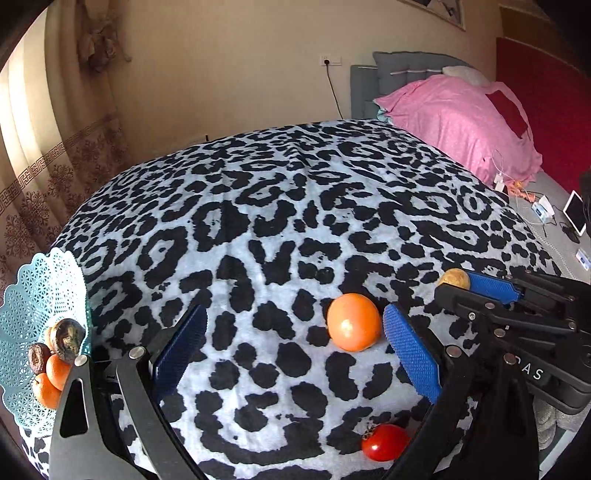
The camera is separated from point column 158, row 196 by thirty centimetres.
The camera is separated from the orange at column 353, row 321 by thirteen centimetres.
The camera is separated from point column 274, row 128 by forty-four centimetres.
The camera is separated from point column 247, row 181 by thirty centimetres.
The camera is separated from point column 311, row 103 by one hundred forty-one centimetres.
